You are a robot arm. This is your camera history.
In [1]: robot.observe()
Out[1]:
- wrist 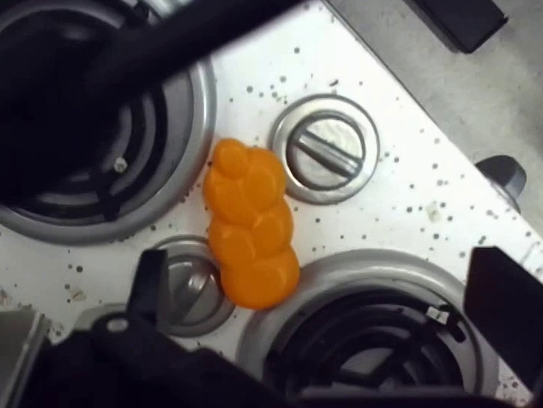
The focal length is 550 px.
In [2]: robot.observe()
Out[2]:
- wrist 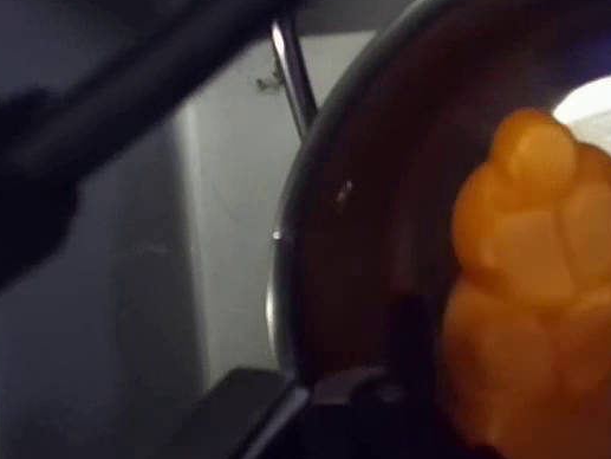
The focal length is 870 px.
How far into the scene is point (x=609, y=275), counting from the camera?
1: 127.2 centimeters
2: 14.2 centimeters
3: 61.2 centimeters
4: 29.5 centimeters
2: 14.2 centimeters
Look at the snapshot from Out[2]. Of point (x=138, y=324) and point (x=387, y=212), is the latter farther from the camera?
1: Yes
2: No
2: No
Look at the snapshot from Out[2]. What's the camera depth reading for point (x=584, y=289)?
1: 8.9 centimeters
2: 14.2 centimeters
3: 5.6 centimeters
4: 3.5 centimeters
2: 14.2 centimeters
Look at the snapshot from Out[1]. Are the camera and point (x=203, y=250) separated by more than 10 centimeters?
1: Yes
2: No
1: Yes
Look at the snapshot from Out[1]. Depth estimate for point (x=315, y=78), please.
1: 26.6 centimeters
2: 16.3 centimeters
1: 26.6 centimeters
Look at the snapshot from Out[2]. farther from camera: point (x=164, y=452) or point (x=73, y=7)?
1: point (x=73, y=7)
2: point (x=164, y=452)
1: point (x=73, y=7)
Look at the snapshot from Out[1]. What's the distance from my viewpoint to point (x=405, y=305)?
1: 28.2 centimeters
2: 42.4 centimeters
1: 28.2 centimeters
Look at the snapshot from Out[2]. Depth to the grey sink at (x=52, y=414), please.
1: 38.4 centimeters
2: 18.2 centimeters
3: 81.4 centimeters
2: 18.2 centimeters
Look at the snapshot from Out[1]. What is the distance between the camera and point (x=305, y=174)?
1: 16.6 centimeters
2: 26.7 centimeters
2: 26.7 centimeters
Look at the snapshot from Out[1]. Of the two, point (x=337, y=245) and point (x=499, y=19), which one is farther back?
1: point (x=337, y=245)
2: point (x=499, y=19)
2: point (x=499, y=19)
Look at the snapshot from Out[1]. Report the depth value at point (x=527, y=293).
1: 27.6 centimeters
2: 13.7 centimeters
2: 13.7 centimeters
